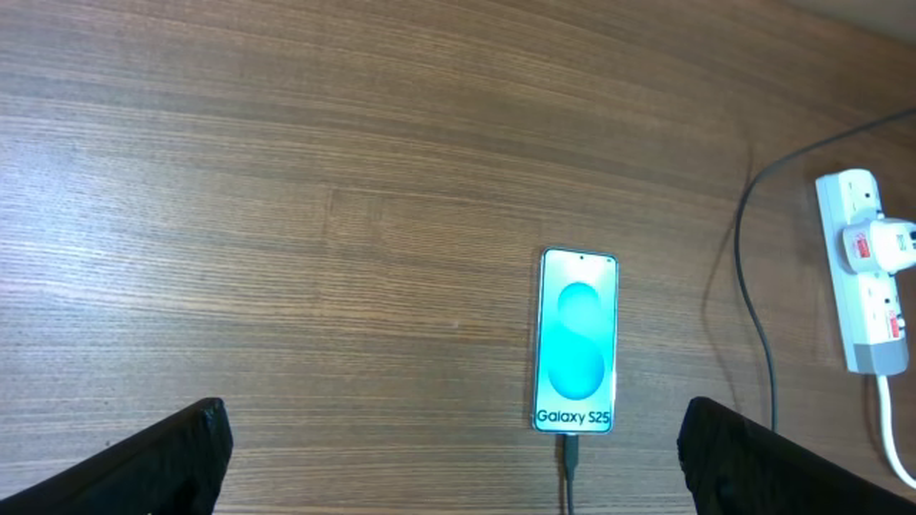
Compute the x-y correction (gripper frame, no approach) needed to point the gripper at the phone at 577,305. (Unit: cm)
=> Right 9.7 centimetres and down 12.9 centimetres.
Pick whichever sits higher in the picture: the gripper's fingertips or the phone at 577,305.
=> The phone at 577,305.
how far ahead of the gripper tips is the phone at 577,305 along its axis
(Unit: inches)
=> 10.0 inches.
